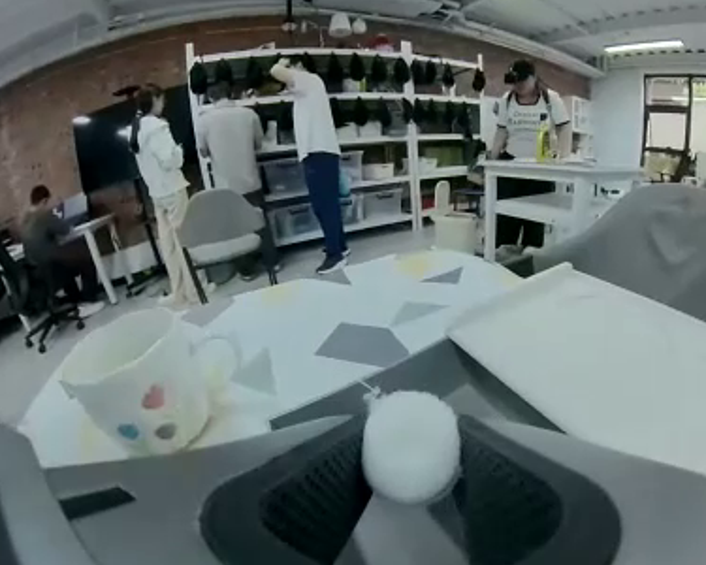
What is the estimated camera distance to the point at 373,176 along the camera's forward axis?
2.95 meters

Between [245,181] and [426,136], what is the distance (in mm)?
1979

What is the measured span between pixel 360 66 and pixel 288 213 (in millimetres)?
1618

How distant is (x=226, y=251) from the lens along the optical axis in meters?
1.65

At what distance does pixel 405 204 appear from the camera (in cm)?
324.5

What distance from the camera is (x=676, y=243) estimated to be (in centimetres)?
33.1

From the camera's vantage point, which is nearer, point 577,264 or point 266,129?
point 577,264

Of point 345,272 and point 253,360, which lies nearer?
point 253,360

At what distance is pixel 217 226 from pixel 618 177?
198.0cm

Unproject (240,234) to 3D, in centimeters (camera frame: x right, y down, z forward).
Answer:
(-64.0, -26.5, 158.7)

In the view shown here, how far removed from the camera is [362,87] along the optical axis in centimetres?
255.0

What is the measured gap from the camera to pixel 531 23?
2.81m

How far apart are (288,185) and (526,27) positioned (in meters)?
4.40

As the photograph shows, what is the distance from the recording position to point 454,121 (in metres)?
2.90

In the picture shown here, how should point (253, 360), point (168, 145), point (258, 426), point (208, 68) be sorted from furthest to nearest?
point (208, 68) > point (168, 145) > point (253, 360) > point (258, 426)

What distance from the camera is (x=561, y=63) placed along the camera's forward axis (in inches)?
130.37

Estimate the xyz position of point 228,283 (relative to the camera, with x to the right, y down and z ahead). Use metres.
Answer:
(-1.097, 0.010, 2.491)

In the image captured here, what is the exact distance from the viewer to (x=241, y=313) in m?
0.40

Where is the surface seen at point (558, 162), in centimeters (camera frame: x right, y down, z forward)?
(84.4, -51.4, 94.1)

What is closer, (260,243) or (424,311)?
(424,311)

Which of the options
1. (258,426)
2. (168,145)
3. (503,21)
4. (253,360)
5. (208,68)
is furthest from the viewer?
(503,21)

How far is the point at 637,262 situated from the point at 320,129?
2.04 m

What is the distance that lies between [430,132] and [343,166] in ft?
3.72
